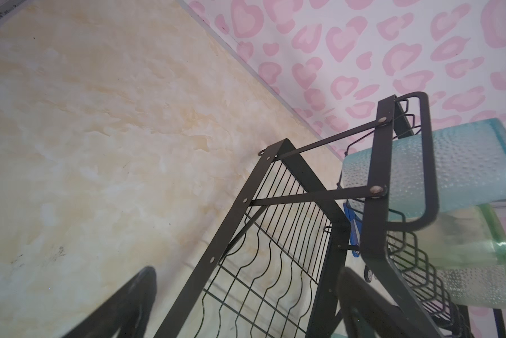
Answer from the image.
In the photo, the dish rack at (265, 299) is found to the right of the gripper.
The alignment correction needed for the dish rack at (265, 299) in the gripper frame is 42 mm right and 272 mm down.
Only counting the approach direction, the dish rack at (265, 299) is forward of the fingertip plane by 152 mm.
